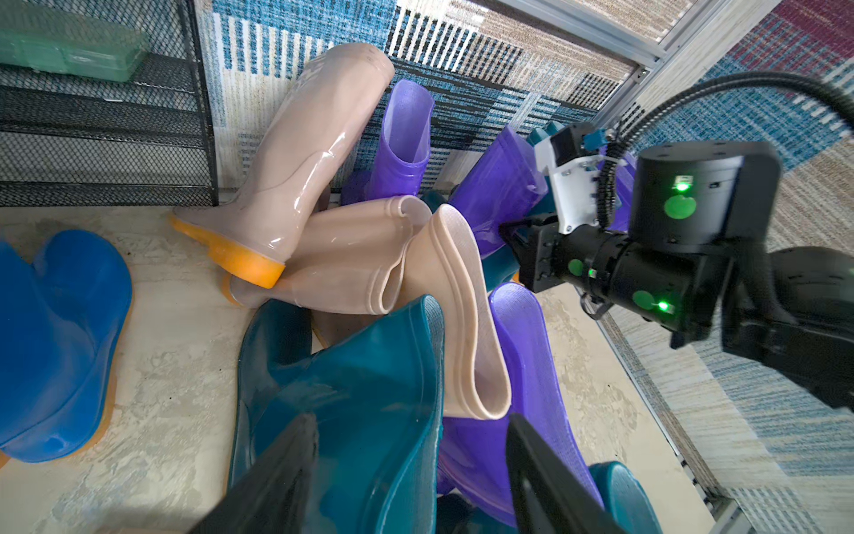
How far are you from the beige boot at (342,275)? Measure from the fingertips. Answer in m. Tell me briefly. approx 0.213 m
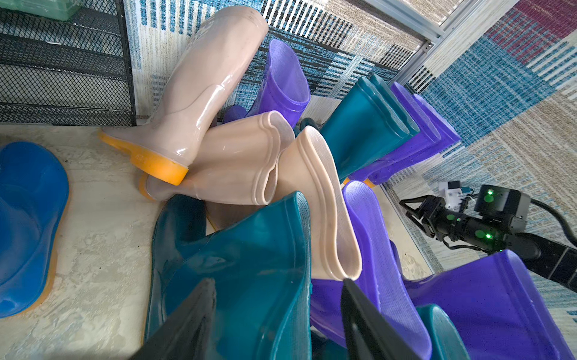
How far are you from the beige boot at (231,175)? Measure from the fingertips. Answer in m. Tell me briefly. approx 0.196 m
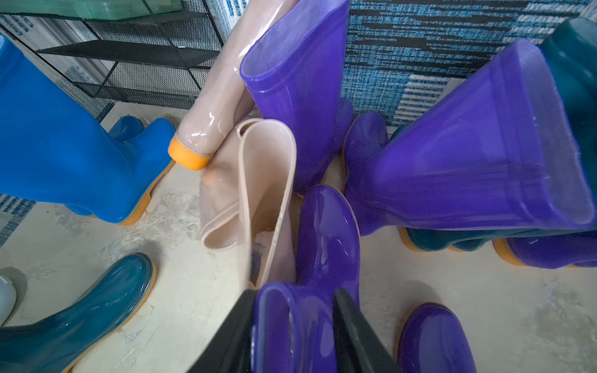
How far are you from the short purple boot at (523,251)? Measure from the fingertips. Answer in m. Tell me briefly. approx 0.403 m
